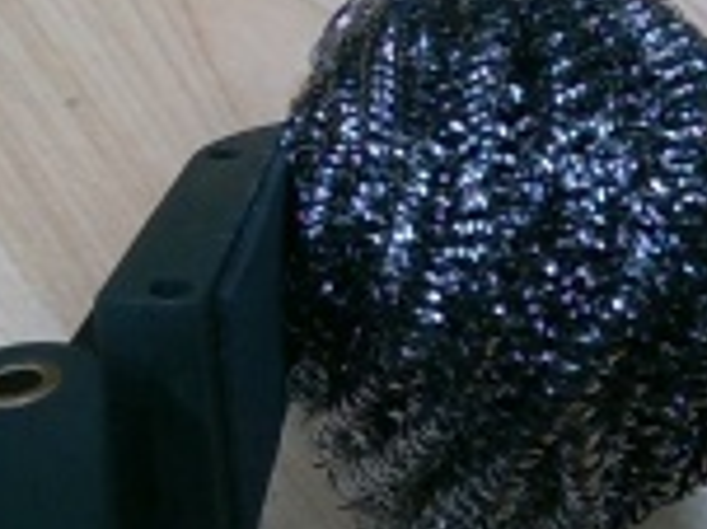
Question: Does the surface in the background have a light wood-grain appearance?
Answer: Yes, the background surface has a light wood-grain appearance.

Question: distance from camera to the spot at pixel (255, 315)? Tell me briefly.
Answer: It's roughly 7.8 centimetres from the lens.

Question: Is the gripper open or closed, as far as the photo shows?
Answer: It cannot be determined with certainty, because only one side of the gripper is visible.

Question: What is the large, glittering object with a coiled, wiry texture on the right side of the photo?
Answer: It appears to be a metal scouring pad.

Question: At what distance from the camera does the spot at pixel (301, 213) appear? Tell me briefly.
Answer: Roughly 8.7 centimetres.

